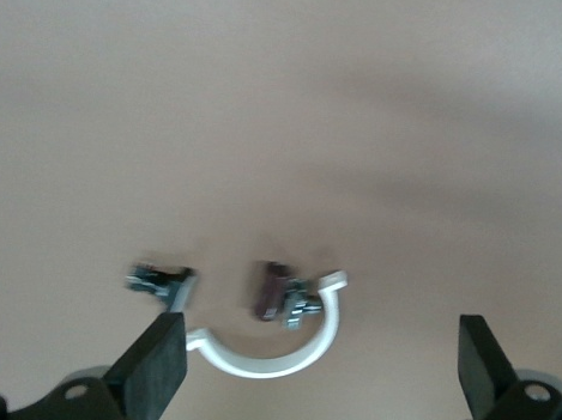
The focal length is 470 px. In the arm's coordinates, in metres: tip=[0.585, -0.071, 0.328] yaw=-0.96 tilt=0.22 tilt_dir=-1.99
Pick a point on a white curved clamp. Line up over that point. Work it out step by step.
White curved clamp: pixel (245, 366)
Where the gripper would land: (303, 139)
Offset right in the image ≈ -0.083 m
Offset up in the image ≈ -0.272 m
Image right, in the arm's axes = (cos(yaw), sin(yaw)) = (cos(-0.96), sin(-0.96)) = (0.574, -0.819)
Image up, in the arm's axes = (-sin(yaw), cos(yaw)) = (0.819, 0.574)
Move = offset right × image right + offset up × image up = -0.083 × (0.574, -0.819) + (-0.272) × (0.819, 0.574) = (-0.270, -0.088) m
Target = tip + move = (0.585, -0.071) + (-0.270, -0.088) = (0.315, -0.159) m
Length of the move = √((-0.270)² + (-0.088)²) = 0.284 m
Already lined up (within 0.02 m)? 0.284 ≥ 0.02, so no
